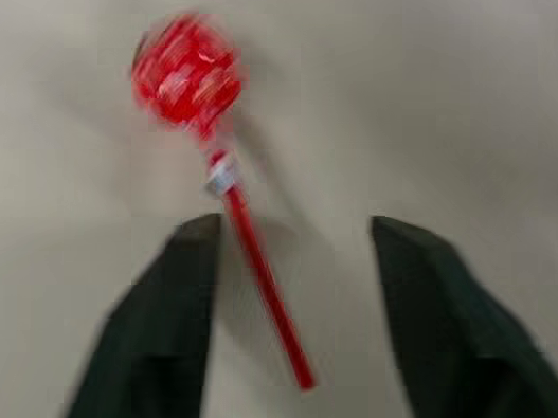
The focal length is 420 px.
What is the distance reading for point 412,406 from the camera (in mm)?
81

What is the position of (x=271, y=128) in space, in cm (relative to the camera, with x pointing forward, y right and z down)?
(11.9, -0.2, -2.3)

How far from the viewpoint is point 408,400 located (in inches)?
3.31

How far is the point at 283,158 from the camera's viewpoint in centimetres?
11.8

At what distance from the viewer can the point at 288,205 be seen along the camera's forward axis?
0.381 ft

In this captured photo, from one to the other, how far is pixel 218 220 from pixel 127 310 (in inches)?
1.22

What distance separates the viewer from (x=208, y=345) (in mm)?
78

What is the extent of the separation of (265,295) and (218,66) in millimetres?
56

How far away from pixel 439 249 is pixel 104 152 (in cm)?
8.6

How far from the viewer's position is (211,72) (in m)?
0.101

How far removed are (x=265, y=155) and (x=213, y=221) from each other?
0.032 metres

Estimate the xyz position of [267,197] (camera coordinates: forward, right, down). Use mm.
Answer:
(115, -3, -3)

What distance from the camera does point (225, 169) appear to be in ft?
0.335

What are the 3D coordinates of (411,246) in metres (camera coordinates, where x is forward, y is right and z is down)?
(0.081, 0.025, 0.007)

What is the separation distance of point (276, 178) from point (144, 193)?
0.118ft

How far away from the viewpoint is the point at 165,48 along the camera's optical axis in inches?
3.96

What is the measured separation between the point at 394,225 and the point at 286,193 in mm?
35

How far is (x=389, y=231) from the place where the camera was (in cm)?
9.1
